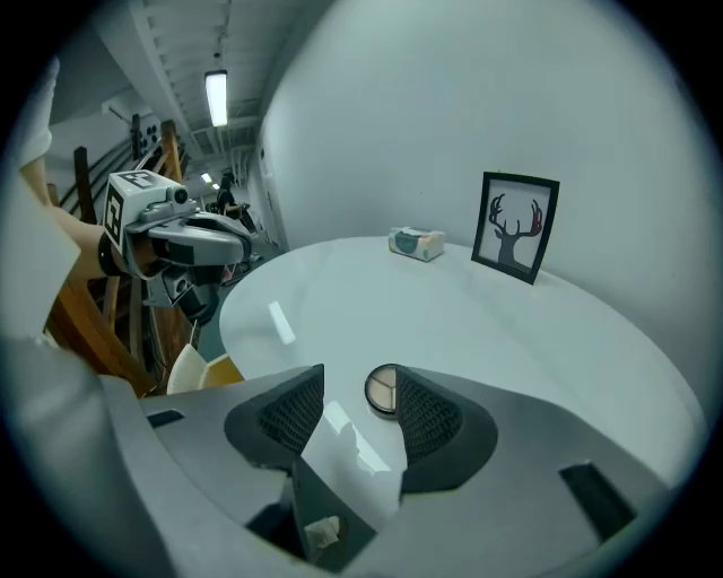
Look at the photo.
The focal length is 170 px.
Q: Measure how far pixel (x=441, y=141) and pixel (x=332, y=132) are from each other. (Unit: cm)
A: 67.1
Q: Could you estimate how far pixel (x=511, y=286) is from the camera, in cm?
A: 26.8
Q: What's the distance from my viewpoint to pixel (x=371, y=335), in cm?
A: 21.4
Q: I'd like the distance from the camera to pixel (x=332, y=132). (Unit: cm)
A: 74.1
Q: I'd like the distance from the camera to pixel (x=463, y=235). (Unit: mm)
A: 462
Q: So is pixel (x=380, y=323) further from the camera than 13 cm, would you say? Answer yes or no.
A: yes
